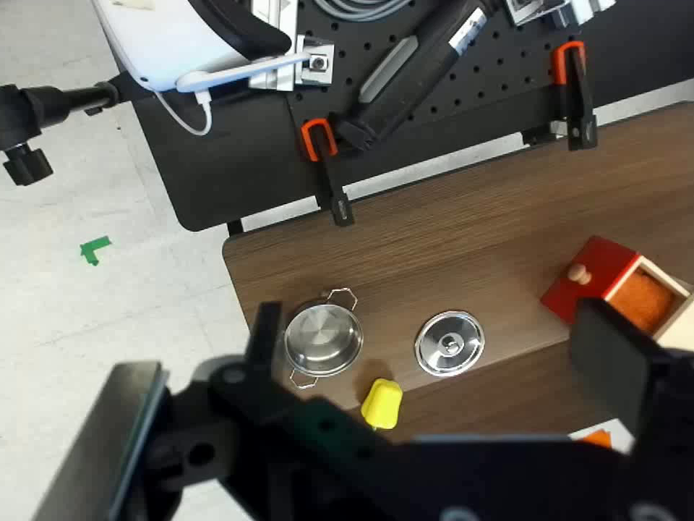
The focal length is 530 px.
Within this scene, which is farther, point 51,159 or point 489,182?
point 51,159

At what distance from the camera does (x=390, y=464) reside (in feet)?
0.26

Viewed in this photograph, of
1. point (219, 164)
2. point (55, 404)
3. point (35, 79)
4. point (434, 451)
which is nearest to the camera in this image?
point (434, 451)

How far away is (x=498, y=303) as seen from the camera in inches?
28.86

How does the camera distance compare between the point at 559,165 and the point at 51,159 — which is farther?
the point at 51,159

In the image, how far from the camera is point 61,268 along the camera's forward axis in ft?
4.33

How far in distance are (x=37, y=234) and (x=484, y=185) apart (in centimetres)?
110.7

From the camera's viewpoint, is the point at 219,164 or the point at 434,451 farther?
the point at 219,164

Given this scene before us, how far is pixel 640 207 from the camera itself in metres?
0.72

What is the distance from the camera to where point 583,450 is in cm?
9.4

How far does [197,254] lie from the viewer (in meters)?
1.38

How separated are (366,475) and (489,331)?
0.70 meters

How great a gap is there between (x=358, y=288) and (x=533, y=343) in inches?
10.95

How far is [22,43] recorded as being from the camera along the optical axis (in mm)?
1164

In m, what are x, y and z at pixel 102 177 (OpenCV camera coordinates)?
(-0.585, -0.198, 1.265)

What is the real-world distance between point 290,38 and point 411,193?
0.26 meters

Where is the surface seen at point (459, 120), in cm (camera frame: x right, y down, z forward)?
(11.9, -14.8, 56.4)

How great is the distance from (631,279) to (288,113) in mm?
469

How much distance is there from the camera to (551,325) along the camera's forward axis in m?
0.76

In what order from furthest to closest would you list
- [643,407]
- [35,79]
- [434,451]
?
[35,79] > [643,407] > [434,451]

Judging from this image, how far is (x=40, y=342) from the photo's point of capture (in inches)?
53.97

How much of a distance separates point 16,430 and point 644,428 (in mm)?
1705

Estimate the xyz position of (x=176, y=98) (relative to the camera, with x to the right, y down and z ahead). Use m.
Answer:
(-0.163, -0.155, 0.506)
